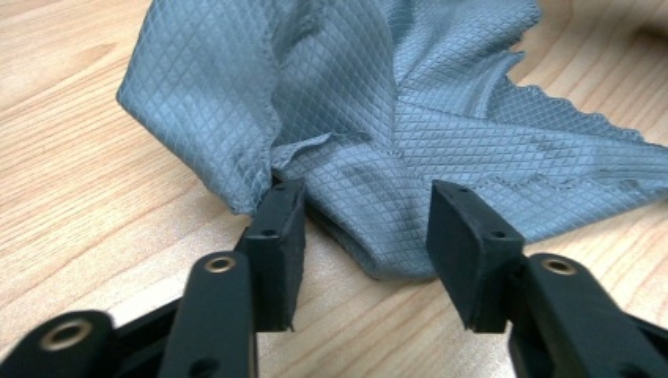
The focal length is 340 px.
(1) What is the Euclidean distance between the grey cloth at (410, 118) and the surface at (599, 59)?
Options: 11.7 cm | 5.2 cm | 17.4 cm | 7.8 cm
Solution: 11.7 cm
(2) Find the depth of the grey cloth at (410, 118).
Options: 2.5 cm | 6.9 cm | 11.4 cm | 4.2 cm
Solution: 11.4 cm
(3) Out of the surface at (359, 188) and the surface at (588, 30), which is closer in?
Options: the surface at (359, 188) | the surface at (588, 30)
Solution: the surface at (359, 188)
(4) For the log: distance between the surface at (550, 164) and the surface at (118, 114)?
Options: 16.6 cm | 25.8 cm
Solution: 16.6 cm
